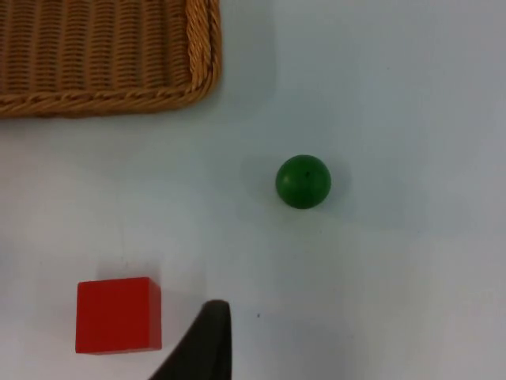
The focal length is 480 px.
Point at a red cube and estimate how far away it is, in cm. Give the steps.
Position in the image: (118, 320)
Edge pixels: (77, 315), (160, 315)
Span in the image = 160 - 77 = 83 px
Physical span ≈ 6.1 cm
Distance = focal length × physical span / span in the image = 480 × 6.1 / 83 = 35.3 cm
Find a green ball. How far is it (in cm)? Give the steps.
Position in the image: (303, 178)
Edge pixels: (276, 182), (330, 182)
Span in the image = 330 - 276 = 54 px
Physical span ≈ 4.4 cm
Distance = focal length × physical span / span in the image = 480 × 4.4 / 54 = 39.1 cm
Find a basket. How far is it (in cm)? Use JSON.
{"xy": [80, 58], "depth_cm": 43.8}
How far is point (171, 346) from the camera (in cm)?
37.1
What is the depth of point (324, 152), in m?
0.424
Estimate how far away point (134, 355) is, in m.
0.368
